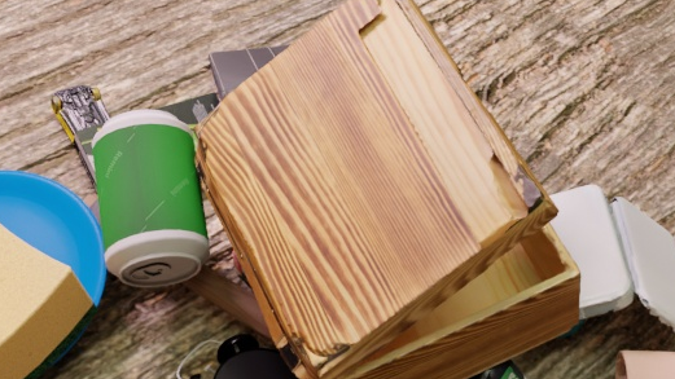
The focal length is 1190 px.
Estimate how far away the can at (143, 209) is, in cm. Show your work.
Endpoints: (137, 109), (161, 288)
True size ~ 15.7 cm
Size in pixels = sqrt((161 - 137)**2 + (288 - 109)**2) = 181 px
Distance from the camera = focal length * true size / size in pixels = 1190 * 15.7 / 181 = 103.2 cm
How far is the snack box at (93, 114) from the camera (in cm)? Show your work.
Endpoints: (82, 164), (217, 92)
True size ~ 15.2 cm
Size in pixels = sqrt((217 - 82)**2 + (164 - 92)**2) = 153 px
Distance from the camera = focal length * true size / size in pixels = 1190 * 15.2 / 153 = 118.2 cm
